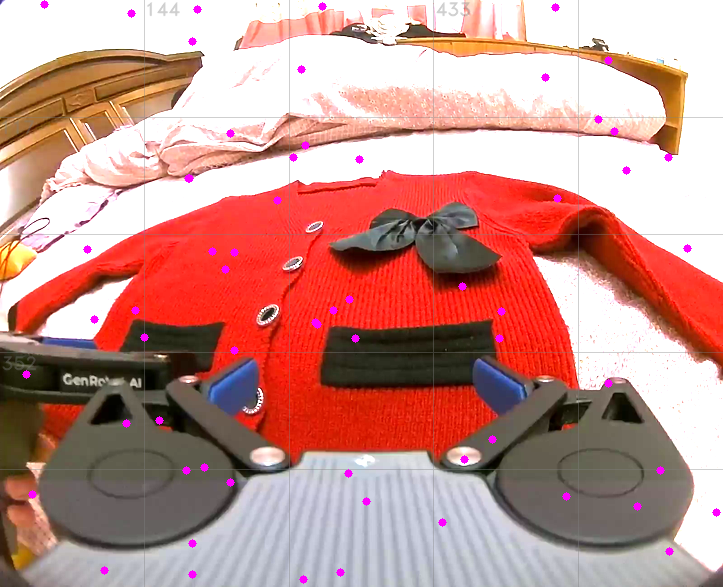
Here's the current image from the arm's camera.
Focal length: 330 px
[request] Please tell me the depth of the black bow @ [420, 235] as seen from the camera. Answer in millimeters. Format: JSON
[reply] {"answer_mm": 325}
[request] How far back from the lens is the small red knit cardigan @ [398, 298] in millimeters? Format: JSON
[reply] {"answer_mm": 263}
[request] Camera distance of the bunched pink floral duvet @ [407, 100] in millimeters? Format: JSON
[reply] {"answer_mm": 654}
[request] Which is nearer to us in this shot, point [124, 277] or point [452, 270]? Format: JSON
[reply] {"answer": "point [452, 270]"}
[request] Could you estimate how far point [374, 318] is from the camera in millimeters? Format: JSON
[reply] {"answer_mm": 248}
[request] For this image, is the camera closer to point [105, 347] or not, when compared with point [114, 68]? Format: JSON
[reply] {"answer": true}
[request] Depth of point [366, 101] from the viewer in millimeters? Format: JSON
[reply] {"answer_mm": 666}
